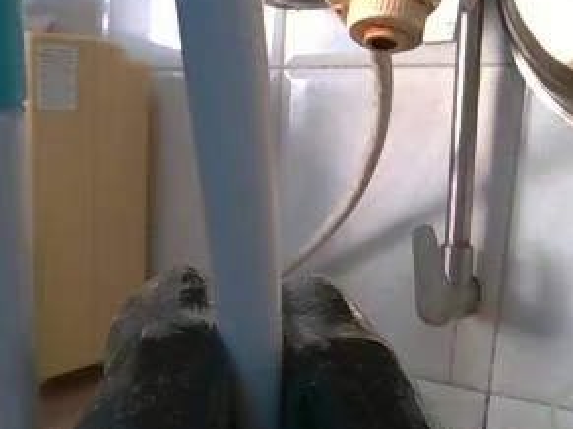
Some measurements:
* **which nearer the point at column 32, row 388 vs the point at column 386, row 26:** The point at column 32, row 388
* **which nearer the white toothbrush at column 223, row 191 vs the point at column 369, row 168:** The white toothbrush at column 223, row 191
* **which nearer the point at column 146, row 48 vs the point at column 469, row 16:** The point at column 469, row 16
